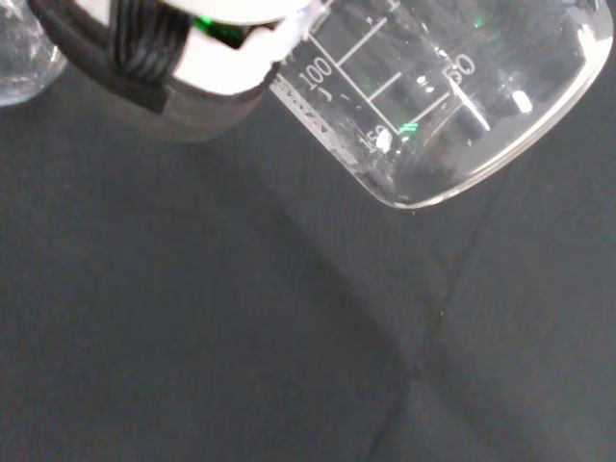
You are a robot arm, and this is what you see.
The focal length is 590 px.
Give the depth of the spot at <17, 285> relative to the camera.
A. 0.144 m
B. 0.208 m
C. 0.301 m
Answer: B
Give the depth of the spot at <28, 295> relative to the camera.
A. 0.210 m
B. 0.115 m
Answer: A
Give the depth of the spot at <195, 203> relative to the camera.
A. 0.258 m
B. 0.474 m
Answer: A
Give the depth of the spot at <453, 425> relative to the camera.
A. 0.677 m
B. 0.339 m
C. 0.170 m
D. 1.350 m
Answer: B
Give the depth of the spot at <5, 141> relative to the camera.
A. 0.424 m
B. 0.214 m
Answer: B
Give the depth of the spot at <260, 272> relative to the camera.
A. 0.593 m
B. 0.126 m
C. 0.273 m
Answer: C
